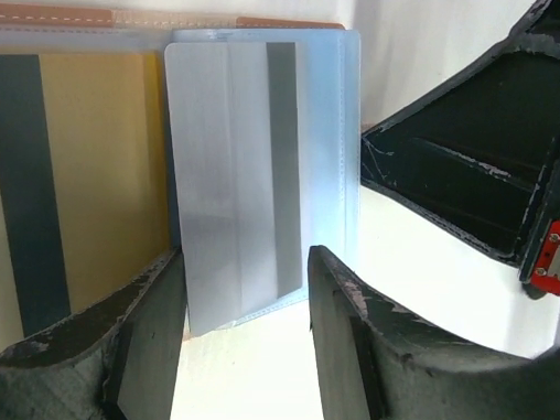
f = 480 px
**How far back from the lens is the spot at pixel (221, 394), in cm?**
Approx. 18.0 cm.

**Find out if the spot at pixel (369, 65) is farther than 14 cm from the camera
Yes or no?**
Yes.

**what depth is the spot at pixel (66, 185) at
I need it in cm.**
Approx. 11.8 cm.

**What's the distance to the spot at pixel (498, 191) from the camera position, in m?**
Approx. 0.151 m.

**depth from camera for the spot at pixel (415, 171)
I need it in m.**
Approx. 0.171 m.

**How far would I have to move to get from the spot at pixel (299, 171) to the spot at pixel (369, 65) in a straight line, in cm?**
Approx. 7.1 cm.

